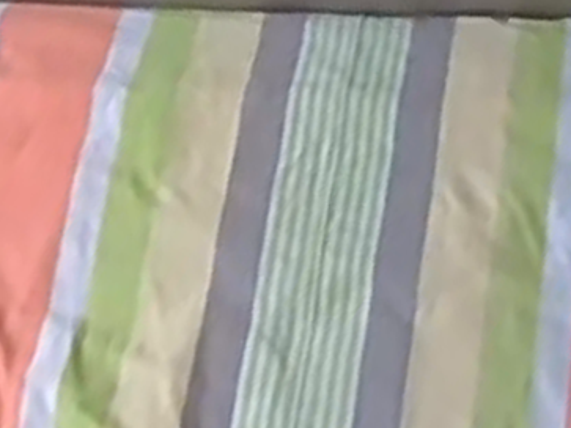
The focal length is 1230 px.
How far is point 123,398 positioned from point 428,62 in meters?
0.409

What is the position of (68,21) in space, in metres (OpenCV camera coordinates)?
(-0.208, -0.189, 1.271)

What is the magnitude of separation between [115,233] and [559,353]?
41.0cm

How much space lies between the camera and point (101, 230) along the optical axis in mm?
1148

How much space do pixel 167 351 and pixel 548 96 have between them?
0.405 meters

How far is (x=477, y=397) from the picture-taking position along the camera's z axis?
1030 millimetres

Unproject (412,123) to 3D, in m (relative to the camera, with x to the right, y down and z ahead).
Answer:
(0.117, -0.084, 1.136)

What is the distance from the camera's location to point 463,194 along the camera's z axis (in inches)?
43.43

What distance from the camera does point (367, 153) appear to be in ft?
3.683

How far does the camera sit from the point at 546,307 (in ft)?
3.424

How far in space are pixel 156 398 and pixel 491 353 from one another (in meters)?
0.286

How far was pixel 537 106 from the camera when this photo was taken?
1106mm

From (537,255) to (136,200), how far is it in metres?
0.366

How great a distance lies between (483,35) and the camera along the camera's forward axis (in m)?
1.154

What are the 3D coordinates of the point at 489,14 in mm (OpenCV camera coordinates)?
(196, -192, 1176)

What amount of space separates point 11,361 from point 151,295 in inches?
5.13

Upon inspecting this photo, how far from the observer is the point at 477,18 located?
3.865ft

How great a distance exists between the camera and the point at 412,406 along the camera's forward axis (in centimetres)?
103.5
